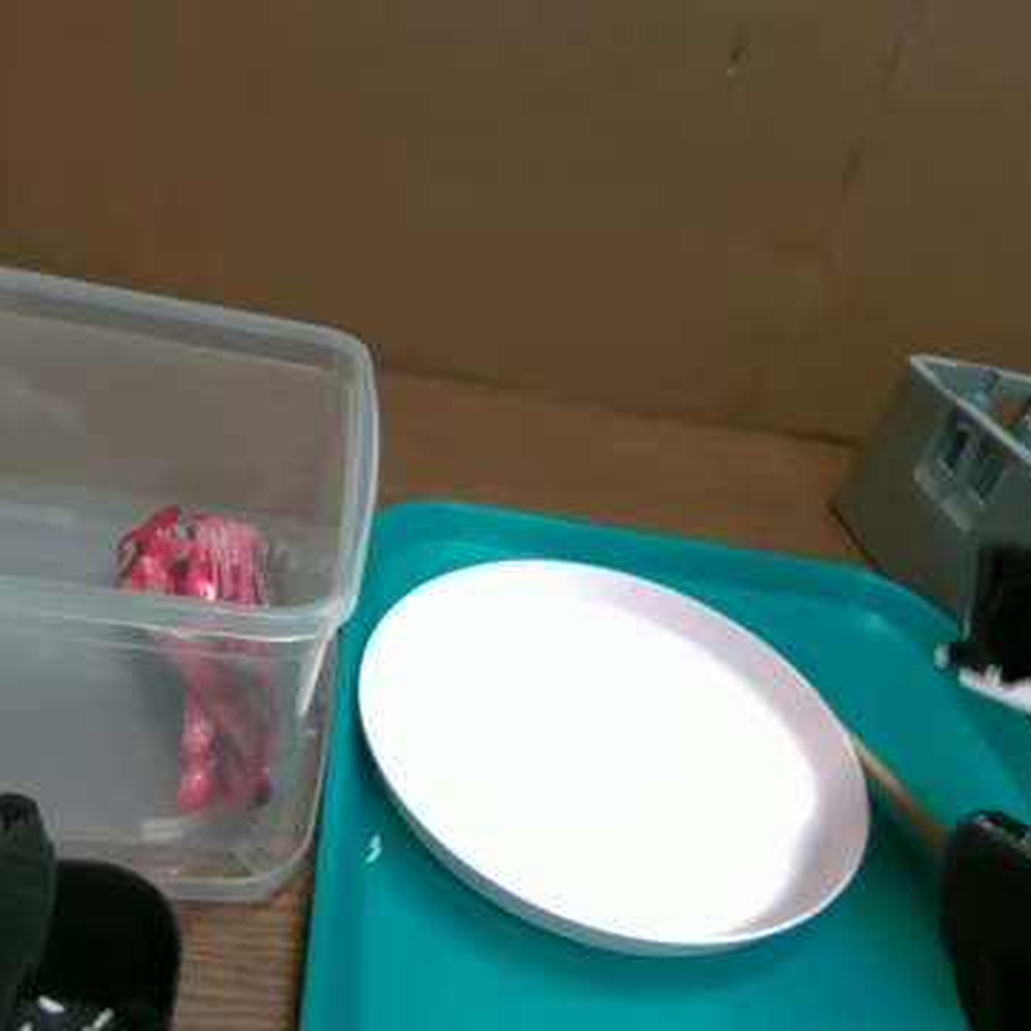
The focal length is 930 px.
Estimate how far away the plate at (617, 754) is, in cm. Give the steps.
True size ≈ 18.1 cm
Edges: (363, 677), (863, 844)
Apparent size = sqrt((863 - 363)^2 + (844 - 677)^2) = 527 px
Distance = focal length * true size / apparent size = 930 * 18.1 / 527 = 31.9 cm
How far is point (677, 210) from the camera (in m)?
0.58
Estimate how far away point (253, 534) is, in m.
0.35
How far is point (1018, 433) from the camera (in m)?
0.56
